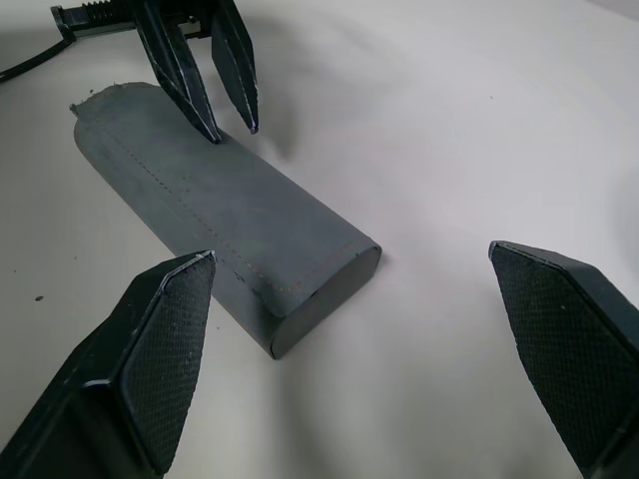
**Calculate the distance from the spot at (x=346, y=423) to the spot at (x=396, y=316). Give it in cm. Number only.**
4.7

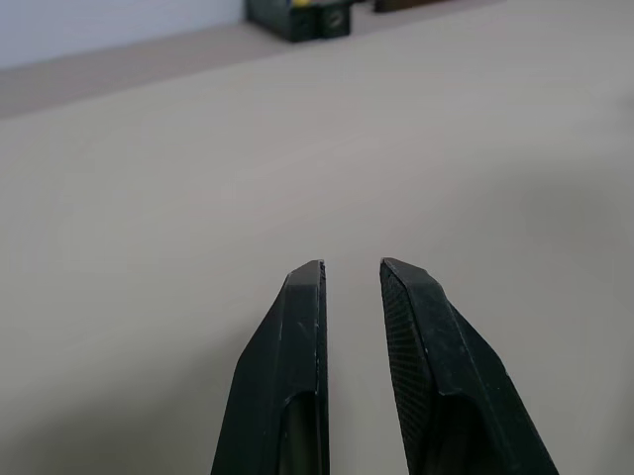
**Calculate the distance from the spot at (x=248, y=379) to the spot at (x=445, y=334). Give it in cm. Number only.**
3.4

